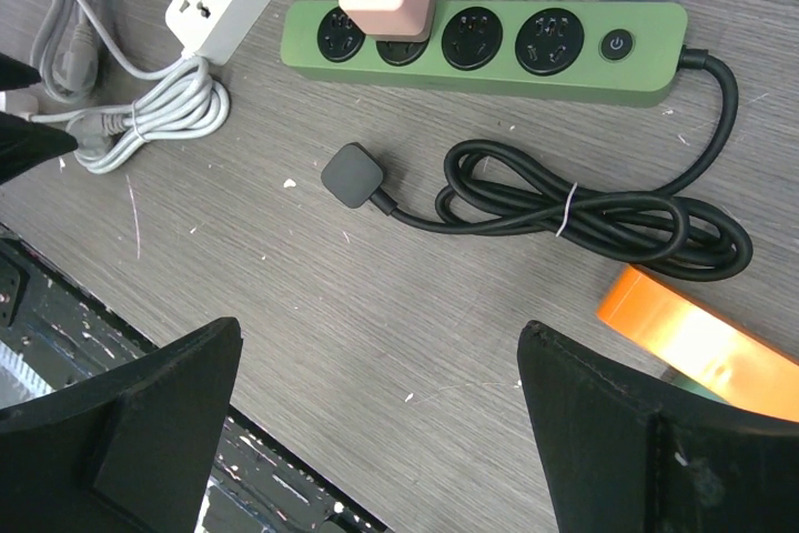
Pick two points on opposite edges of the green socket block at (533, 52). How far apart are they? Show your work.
Physical size ≈ 24.5 cm
Opposite edges: (281, 50), (678, 54)
Size in the image = √((678 - 281)² + (54 - 50)²) = 397 px
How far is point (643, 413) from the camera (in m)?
0.077
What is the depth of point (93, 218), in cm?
46.6
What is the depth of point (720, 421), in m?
0.070
